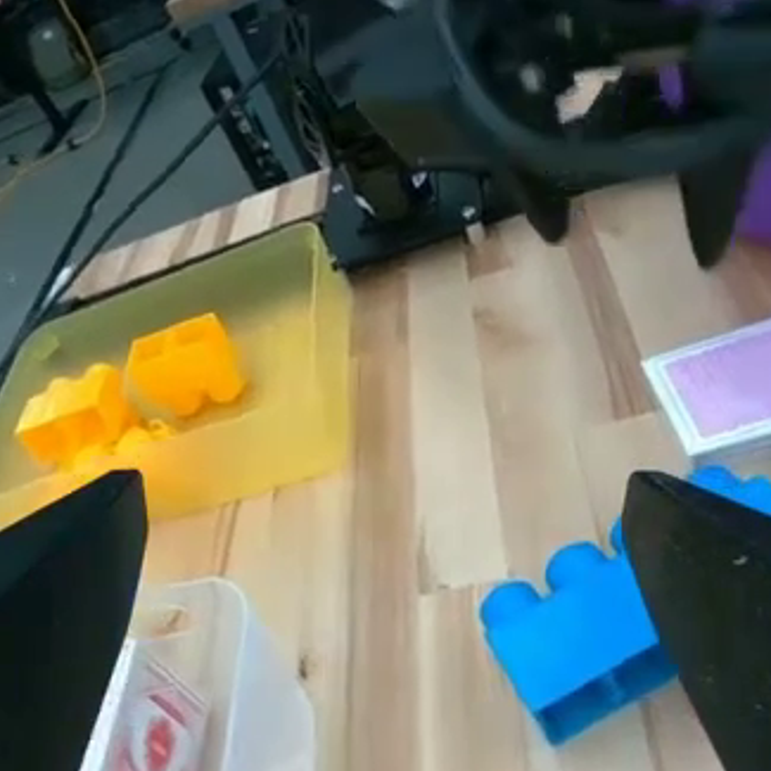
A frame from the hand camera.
Input: Is the yellow plastic building brick @ (183, 359) right of the gripper or left of it?
Output: Left
Input: What's the remaining forward stroke to the yellow plastic building brick @ (183, 359)?
Output: 0.390 m
Input: Report the distance the yellow bin @ (262, 442) lies ahead of the fingertips along the gripper's heading.
Output: 0.298 m
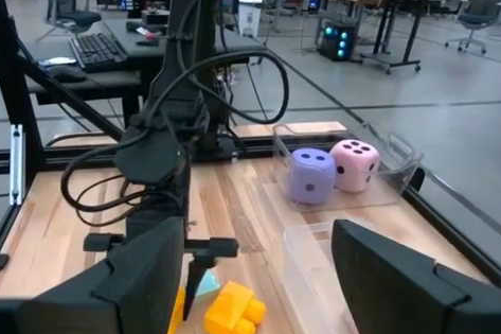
Input: What's the remaining forward stroke to the yellow plastic building brick @ (237, 311)?
Output: 0.235 m
